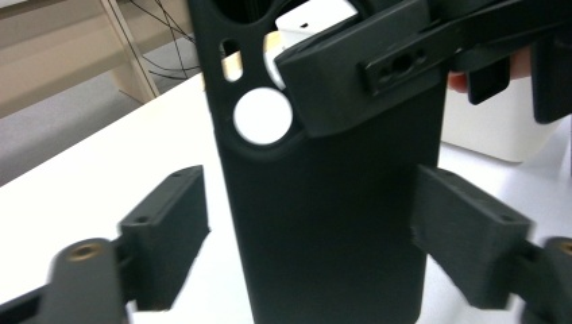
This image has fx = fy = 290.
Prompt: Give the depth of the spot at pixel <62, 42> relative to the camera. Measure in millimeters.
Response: Maybe 1302 mm.

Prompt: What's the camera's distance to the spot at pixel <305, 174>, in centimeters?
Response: Close to 8.9 cm.

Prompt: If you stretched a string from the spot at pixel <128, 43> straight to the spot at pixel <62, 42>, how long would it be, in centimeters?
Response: Approximately 27.2 cm.

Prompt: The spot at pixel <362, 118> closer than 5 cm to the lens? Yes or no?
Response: No.

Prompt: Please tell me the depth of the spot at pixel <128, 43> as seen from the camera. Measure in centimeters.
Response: Roughly 146.5 cm from the viewpoint.

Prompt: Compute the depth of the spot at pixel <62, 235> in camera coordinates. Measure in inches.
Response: About 10.4 in.

